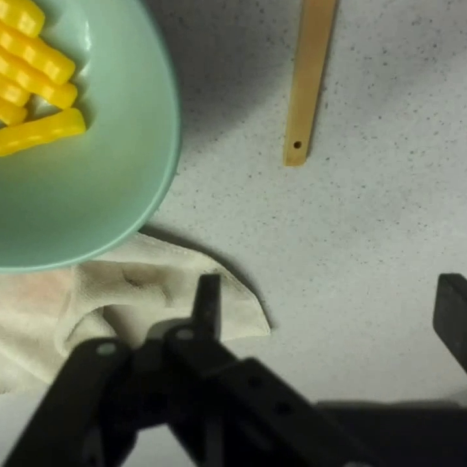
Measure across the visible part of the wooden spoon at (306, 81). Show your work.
True span ≈ 1.8 cm
Opposite edges: (291, 80), (322, 84)
Span in the image = √((322 - 291)² + (84 - 80)²) = 31 px
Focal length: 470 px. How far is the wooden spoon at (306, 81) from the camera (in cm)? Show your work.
Distance from the camera = focal length · true span / span in the image = 470 · 1.8 / 31 = 27.3 cm
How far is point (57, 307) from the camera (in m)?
0.388
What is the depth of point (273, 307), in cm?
40.8
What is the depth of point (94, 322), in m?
0.367
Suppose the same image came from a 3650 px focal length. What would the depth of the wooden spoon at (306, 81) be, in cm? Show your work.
Distance from the camera = focal length · true span / span in the image = 3650 · 1.8 / 31 = 211.9 cm
